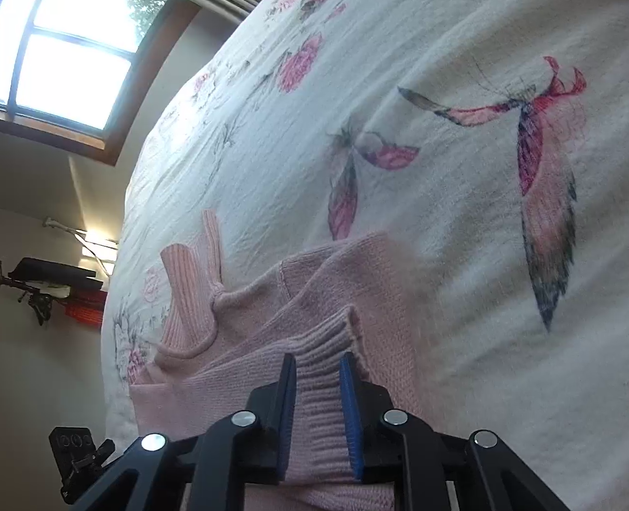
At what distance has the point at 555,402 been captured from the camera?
0.263 feet

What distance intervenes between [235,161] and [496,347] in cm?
33.0

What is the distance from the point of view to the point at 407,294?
0.142 meters

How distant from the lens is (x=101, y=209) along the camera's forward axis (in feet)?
6.924

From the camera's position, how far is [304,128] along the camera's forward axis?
0.231 m

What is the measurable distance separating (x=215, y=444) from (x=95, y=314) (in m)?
2.487

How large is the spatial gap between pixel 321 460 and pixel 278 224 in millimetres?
175

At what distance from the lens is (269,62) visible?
0.373 meters

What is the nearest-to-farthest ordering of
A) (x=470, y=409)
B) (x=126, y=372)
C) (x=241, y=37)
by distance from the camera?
(x=470, y=409) < (x=126, y=372) < (x=241, y=37)

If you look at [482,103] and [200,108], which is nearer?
[482,103]

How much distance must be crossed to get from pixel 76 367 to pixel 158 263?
2.185m

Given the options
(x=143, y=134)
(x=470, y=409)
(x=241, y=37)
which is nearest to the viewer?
(x=470, y=409)

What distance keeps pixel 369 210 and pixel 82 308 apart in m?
2.456

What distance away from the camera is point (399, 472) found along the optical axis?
2.42 inches

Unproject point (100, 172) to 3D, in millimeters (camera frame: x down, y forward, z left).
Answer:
(-701, 1821, 1667)

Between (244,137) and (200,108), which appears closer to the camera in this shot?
(244,137)

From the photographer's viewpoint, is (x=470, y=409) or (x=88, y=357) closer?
(x=470, y=409)

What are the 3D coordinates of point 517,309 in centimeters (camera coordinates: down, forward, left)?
(2.1, 10.3, -8.6)

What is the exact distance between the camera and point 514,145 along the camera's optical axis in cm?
10.8

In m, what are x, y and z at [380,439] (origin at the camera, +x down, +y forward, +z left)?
(0.053, 0.072, -0.019)

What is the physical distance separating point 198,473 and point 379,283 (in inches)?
4.69

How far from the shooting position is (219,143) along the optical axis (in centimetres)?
41.1

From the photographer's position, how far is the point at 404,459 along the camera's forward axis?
0.061m
